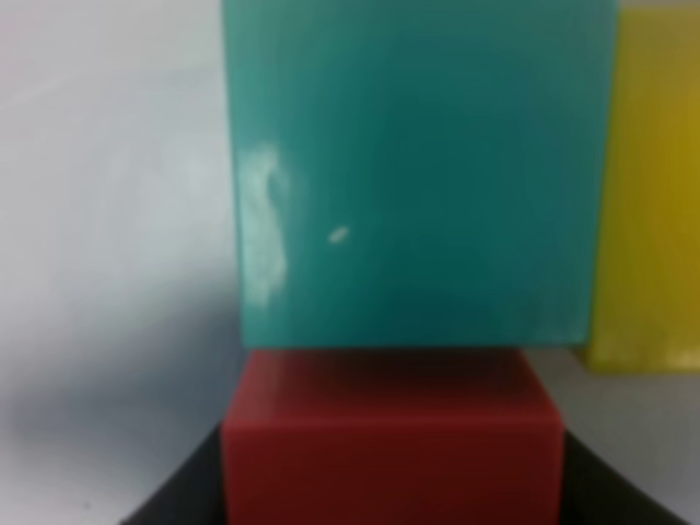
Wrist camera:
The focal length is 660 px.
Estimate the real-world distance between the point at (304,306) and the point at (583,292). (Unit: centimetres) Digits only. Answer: 3.3
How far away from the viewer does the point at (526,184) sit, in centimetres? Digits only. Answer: 7.8
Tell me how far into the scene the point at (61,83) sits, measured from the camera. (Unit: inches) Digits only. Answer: 4.3
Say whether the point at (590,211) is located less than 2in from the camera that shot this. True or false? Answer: false
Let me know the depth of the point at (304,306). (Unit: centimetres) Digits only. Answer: 8.1
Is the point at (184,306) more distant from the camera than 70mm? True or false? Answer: true
